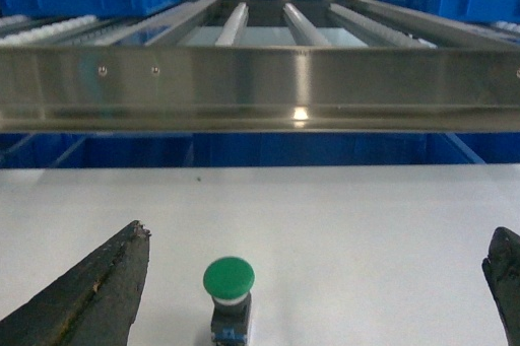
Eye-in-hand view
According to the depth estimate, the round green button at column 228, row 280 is 11.6in from the camera.
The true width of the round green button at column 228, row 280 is 1.5in.
